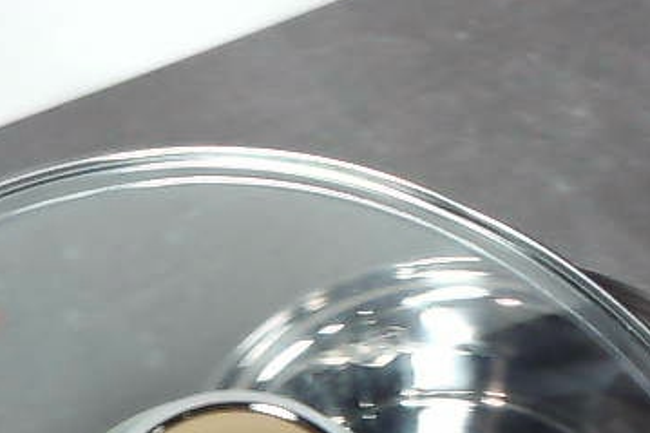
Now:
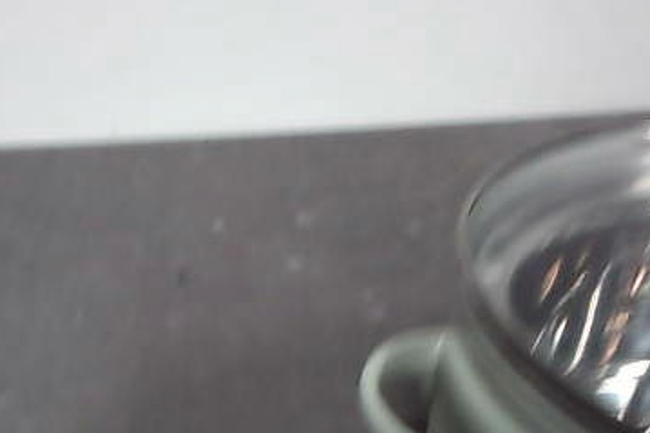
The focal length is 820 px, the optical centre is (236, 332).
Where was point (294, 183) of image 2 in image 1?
hidden
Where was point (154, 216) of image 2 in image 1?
out of view
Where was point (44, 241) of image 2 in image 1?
out of view
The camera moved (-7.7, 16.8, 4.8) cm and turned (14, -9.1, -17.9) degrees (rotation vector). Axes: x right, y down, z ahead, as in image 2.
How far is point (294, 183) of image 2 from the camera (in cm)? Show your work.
Same point in image 1: hidden, so can't triangulate
Depth ≈ 67.3 cm
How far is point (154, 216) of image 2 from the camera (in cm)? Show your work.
Same point in image 1: out of view, so can't triangulate
Depth ≈ 63.0 cm
